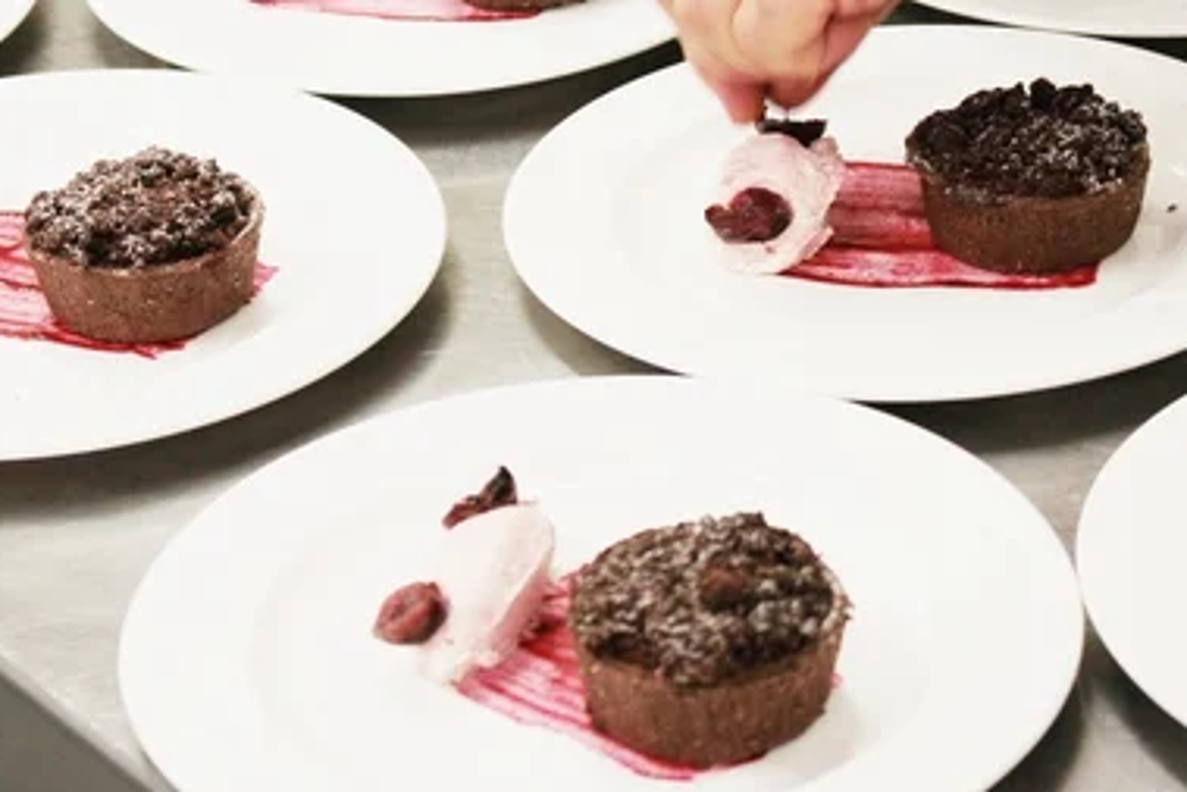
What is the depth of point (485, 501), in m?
1.76
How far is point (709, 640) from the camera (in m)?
1.59
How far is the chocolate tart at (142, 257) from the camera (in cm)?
204.7
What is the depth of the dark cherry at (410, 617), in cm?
167.2
